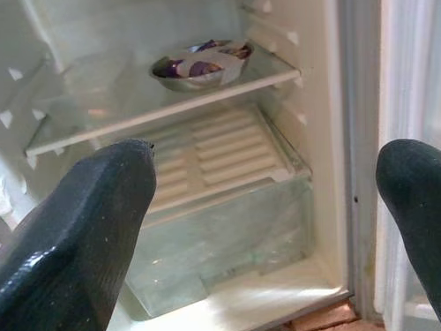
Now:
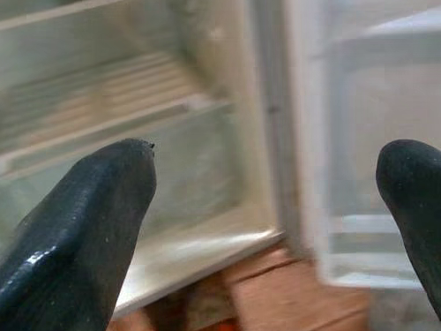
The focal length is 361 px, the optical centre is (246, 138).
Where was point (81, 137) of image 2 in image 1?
[182, 204]
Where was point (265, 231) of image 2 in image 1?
[334, 288]
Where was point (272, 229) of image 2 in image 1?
[340, 287]
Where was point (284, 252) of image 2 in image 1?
[351, 309]
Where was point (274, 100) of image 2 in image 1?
[356, 189]
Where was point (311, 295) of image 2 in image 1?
out of view
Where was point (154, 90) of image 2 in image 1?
[241, 158]
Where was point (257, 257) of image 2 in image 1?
[325, 310]
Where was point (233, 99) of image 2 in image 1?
[313, 171]
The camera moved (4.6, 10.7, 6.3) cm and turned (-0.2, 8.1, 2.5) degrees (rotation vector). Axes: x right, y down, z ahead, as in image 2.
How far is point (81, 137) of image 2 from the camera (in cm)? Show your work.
Same point in image 1: (182, 204)
Lens distortion: small
With the camera's turn undone = (182, 204) rotated by (0.2, -8.1, -2.5) degrees = (131, 209)
Disparity in y = 209 - 137 = 72 px
Pixels from centre = 209 - 138 = 71 px
Depth = (focal length × move down - pixels from centre × move ahead) / disparity = (361 × 10.7 - 71 × 6.3) / 72 = (3862.7 - 447.3) / 72 = 3415.4 / 72 = 47.4 cm
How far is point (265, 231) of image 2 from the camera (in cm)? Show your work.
Same point in image 1: (334, 288)
Lens distortion: small
With the camera's turn undone = (334, 288) rotated by (0.2, -8.1, -2.5) degrees = (288, 280)
Disparity in y = 280 - 231 = 49 px
Pixels from centre = 280 - 138 = 142 px
Depth = (focal length × move down - pixels from centre × move ahead) / disparity = (361 × 10.7 - 142 × 6.3) / 49 = (3862.7 - 894.6) / 49 = 2968.1 / 49 = 60.6 cm
